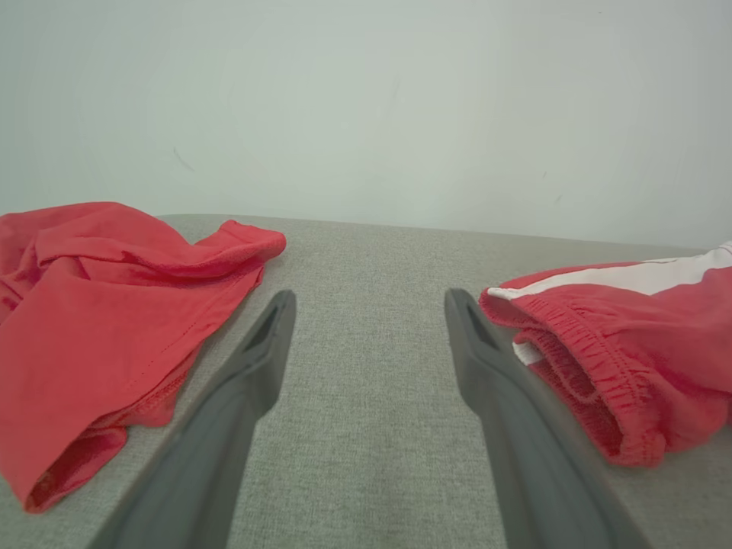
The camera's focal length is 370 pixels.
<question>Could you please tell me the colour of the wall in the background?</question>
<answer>The wall is a pale, greenish white.</answer>
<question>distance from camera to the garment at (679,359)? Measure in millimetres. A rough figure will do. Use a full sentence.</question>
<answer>From where the picture was taken, the garment at (679,359) is about 177 mm away.</answer>
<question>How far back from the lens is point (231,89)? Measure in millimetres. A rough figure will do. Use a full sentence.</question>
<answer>Measured from the camera, point (231,89) is 524 mm away.</answer>
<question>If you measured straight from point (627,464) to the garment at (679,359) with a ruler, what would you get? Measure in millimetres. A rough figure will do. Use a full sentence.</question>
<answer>A string stretched from point (627,464) to the garment at (679,359) would measure 59 mm.</answer>
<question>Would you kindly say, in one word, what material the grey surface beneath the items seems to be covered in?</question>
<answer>Fabric</answer>
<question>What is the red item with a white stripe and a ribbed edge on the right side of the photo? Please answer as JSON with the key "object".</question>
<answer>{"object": "garment"}</answer>
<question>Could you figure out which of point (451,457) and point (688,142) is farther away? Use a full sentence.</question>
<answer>From the camera's viewpoint, the farther of point (451,457) and point (688,142) is point (688,142).</answer>
